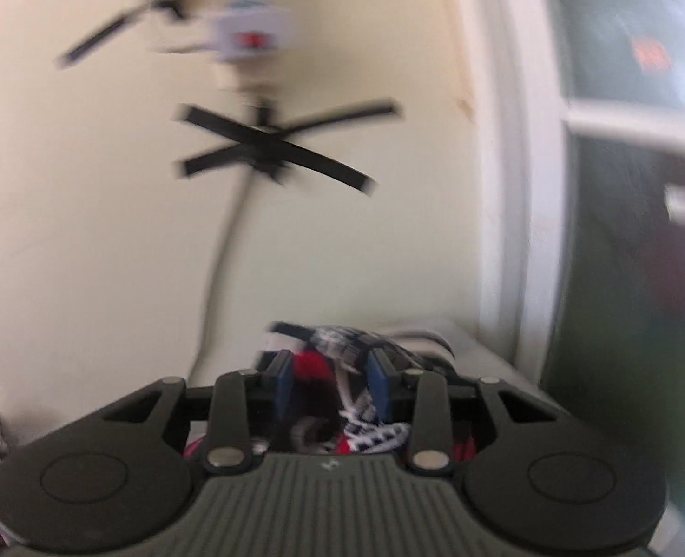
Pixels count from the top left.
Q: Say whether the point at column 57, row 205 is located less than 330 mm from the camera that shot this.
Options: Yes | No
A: Yes
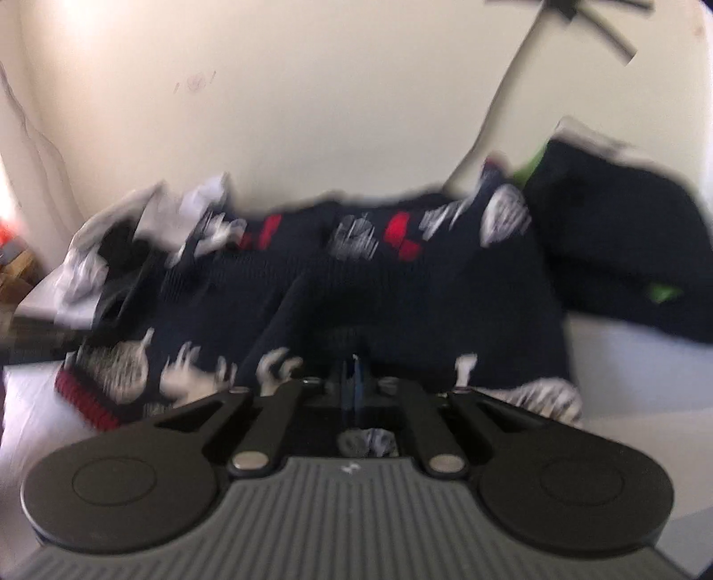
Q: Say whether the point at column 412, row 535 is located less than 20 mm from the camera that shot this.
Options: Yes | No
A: No
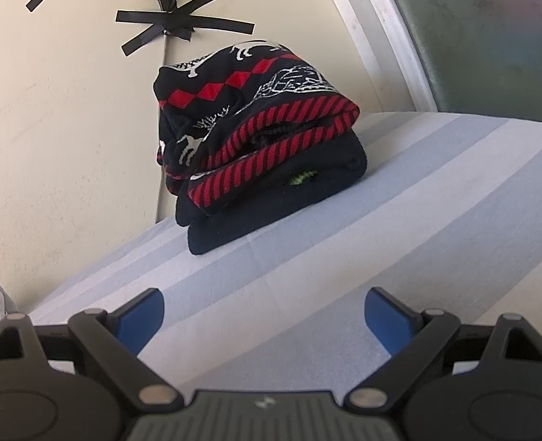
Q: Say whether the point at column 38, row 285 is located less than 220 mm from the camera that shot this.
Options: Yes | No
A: No
